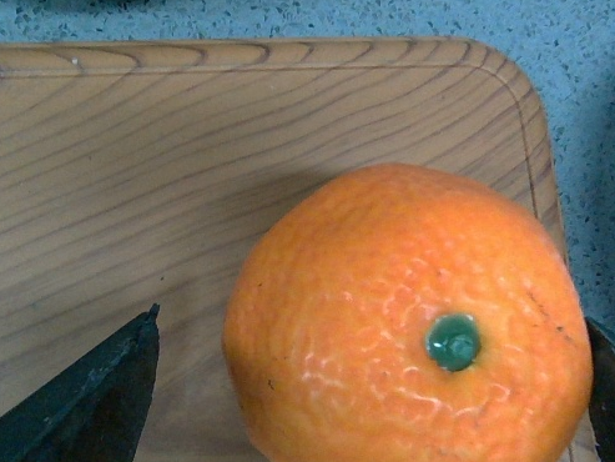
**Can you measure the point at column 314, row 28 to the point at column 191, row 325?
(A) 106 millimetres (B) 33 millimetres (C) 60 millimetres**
A

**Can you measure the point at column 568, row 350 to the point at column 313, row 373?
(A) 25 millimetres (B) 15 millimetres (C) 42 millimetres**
C

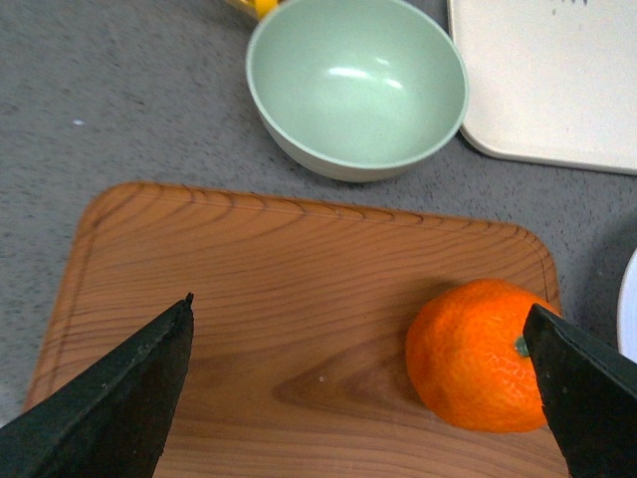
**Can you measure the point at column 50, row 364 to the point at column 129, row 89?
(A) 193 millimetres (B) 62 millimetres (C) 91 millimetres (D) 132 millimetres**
A

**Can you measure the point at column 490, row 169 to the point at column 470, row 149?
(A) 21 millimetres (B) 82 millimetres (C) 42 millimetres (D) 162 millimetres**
A

